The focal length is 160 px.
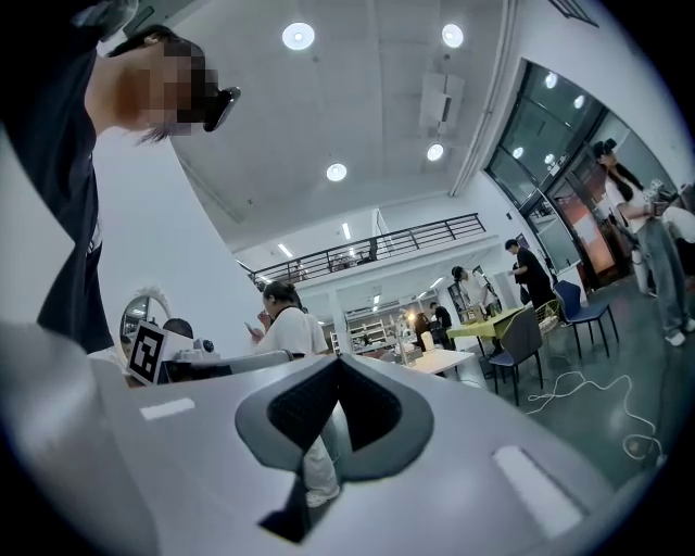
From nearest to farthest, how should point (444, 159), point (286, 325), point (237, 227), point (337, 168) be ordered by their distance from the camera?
point (286, 325) < point (337, 168) < point (444, 159) < point (237, 227)

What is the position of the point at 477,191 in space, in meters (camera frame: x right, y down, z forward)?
(4.249, -2.621, 4.070)

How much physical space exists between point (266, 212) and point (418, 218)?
5160 mm

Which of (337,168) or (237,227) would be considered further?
(237,227)

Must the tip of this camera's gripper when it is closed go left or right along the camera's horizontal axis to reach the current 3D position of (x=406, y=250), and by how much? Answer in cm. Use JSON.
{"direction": "right", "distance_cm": 181.1}

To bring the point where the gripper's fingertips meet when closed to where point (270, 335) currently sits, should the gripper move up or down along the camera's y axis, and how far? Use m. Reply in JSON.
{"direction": "down", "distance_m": 0.294}

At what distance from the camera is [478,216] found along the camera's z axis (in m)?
4.40

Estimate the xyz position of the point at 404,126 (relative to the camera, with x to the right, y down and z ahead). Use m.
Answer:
(1.698, -4.127, 3.533)

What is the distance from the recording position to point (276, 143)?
353.7 cm

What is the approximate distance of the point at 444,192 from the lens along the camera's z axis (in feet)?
16.21

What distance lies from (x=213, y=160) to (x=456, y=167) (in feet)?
24.46

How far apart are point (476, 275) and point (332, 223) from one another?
5239mm

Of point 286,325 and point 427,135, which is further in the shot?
point 427,135

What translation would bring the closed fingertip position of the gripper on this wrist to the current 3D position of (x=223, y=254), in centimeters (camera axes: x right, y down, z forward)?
(-154.0, -30.0, 172.5)

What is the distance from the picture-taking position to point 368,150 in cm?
419.3

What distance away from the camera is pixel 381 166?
472.1 cm

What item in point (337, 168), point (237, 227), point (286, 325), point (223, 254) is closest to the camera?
point (286, 325)

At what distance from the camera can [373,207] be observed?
5142mm

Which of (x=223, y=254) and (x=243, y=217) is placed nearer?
(x=223, y=254)

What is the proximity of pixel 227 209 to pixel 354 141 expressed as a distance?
4.63 m

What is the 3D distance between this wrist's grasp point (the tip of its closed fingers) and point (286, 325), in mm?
834

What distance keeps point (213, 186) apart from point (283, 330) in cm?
574.3

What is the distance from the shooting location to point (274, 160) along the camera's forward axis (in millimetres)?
3914

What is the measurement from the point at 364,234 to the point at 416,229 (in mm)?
2896

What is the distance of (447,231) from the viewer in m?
4.45

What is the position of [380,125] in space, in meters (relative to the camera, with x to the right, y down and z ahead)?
(1.004, -4.051, 3.530)

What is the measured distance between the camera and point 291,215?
526.5 cm
